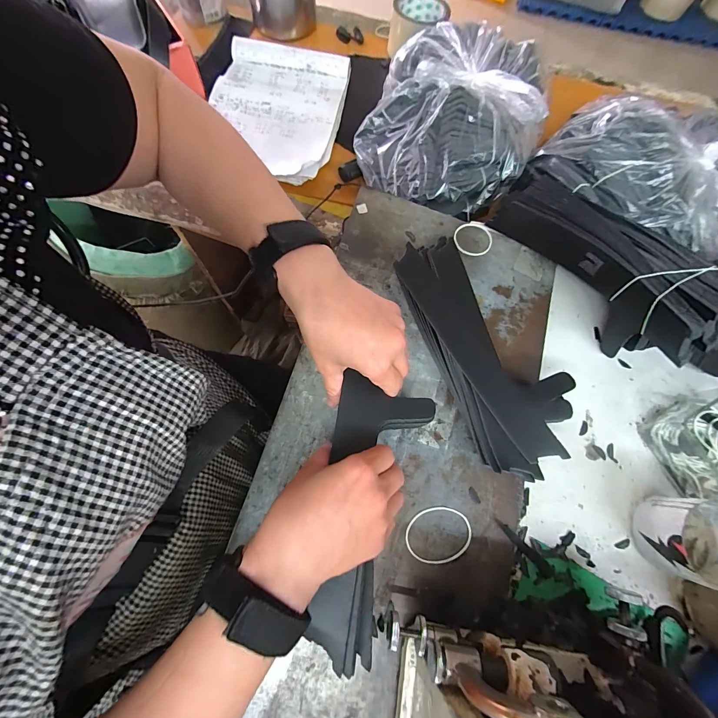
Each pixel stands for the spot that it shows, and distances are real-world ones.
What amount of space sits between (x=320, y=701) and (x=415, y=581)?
0.115m

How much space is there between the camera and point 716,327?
0.927ft

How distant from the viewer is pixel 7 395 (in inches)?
4.99

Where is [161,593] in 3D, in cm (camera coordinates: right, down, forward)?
(-14.5, 17.3, 24.0)

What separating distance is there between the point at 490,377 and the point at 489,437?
0.182ft

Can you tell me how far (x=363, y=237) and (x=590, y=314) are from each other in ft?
0.923

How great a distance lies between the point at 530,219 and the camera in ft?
1.223

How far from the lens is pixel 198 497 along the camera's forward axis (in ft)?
0.862

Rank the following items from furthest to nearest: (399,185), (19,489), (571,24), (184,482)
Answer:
(571,24) → (399,185) → (184,482) → (19,489)

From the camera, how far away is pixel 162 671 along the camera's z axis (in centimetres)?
16.9

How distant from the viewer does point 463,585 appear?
291 mm

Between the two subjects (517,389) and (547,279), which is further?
(547,279)

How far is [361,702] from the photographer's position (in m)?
0.263

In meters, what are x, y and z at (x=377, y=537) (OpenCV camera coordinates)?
(0.013, 0.124, 0.226)

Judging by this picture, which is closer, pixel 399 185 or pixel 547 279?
pixel 547 279

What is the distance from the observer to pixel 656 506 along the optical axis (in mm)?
300

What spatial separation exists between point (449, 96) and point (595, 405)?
386 mm

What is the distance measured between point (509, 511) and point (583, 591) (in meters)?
0.087

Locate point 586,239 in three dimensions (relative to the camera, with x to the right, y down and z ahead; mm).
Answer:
(240, -125, 342)

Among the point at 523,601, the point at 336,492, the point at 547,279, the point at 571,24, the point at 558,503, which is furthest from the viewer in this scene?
the point at 571,24

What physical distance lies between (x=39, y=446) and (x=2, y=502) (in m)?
0.021

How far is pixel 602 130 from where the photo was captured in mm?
404

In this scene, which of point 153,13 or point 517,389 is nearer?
point 517,389
